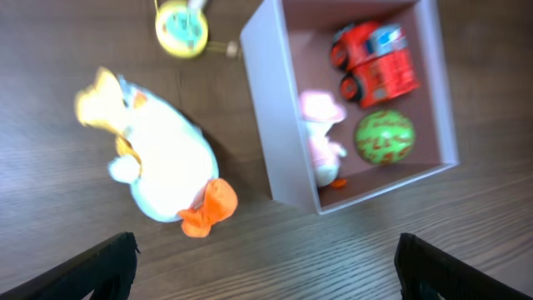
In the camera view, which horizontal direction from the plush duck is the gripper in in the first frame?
right
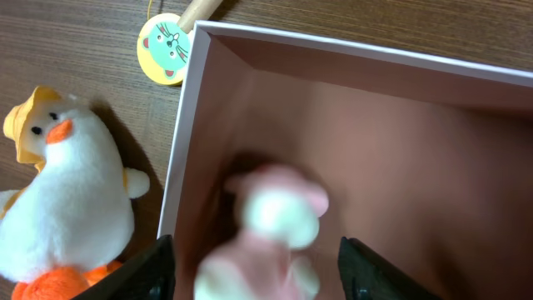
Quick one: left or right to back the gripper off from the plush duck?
right
